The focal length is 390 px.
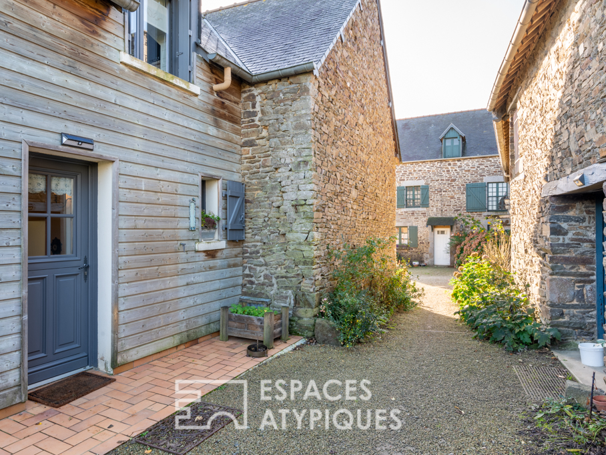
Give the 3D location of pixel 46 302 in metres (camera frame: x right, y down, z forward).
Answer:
(-2.55, 0.74, 3.74)

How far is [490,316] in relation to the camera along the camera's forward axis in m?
5.99

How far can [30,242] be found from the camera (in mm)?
3624

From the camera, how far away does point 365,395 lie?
3.86 metres

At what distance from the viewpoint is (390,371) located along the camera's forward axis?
4.58 metres

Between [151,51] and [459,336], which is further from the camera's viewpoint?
[459,336]

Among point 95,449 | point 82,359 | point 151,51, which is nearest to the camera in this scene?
point 95,449

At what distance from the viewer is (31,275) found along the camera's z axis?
3592mm

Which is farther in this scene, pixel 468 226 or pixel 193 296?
pixel 468 226

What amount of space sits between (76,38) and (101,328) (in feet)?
9.87

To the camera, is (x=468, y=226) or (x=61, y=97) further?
(x=468, y=226)

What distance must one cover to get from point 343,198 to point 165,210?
3.40 metres

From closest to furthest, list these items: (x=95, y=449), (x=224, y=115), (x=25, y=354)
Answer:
(x=95, y=449) < (x=25, y=354) < (x=224, y=115)

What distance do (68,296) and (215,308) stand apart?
2115mm

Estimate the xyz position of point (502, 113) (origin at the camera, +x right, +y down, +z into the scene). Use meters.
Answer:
(4.58, -2.62, 9.05)

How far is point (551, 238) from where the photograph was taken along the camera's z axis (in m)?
5.32

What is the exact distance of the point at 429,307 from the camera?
8796mm

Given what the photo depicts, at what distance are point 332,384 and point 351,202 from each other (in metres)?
4.10

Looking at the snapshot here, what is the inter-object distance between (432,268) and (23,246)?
54.0 ft

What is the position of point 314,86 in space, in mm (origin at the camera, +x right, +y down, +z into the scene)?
(176, -2170, 5956)

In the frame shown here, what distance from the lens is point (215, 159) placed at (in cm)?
566

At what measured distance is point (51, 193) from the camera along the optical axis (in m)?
3.83

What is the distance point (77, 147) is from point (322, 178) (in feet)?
11.4
